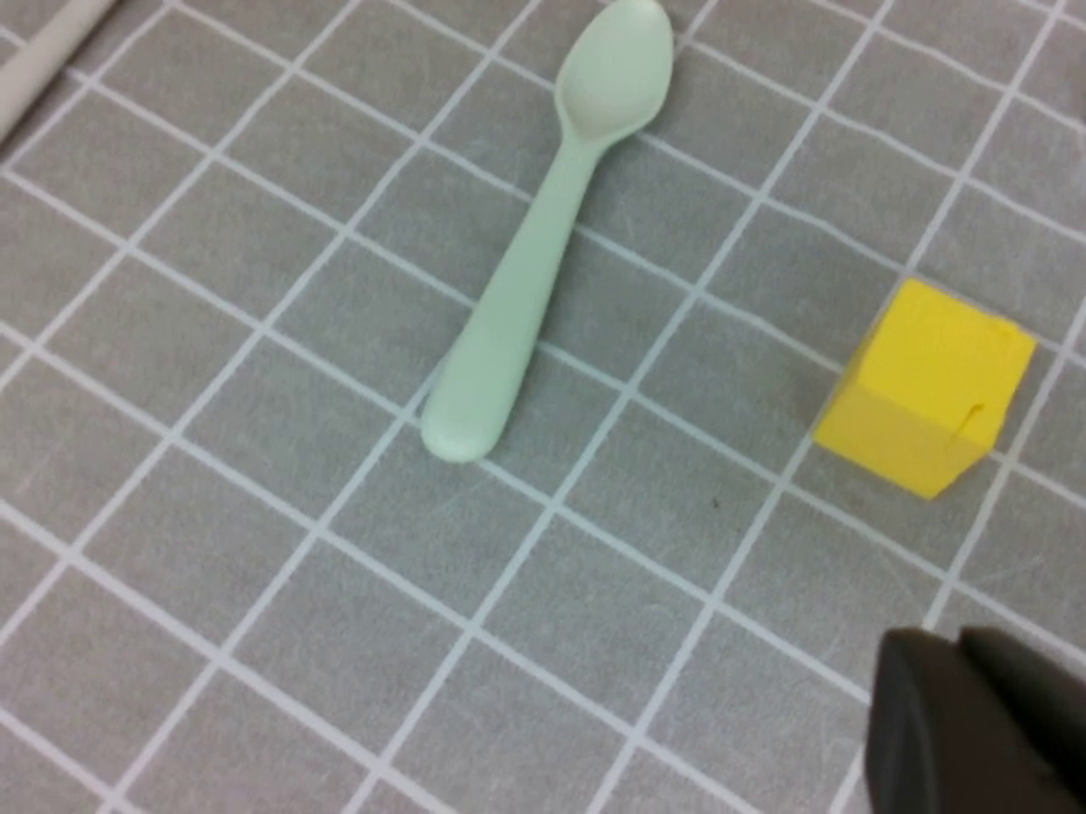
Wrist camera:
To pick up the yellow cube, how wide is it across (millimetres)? 37 mm.
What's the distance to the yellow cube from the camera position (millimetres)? 248 mm.
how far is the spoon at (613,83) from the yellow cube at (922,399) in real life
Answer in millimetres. 140 mm.
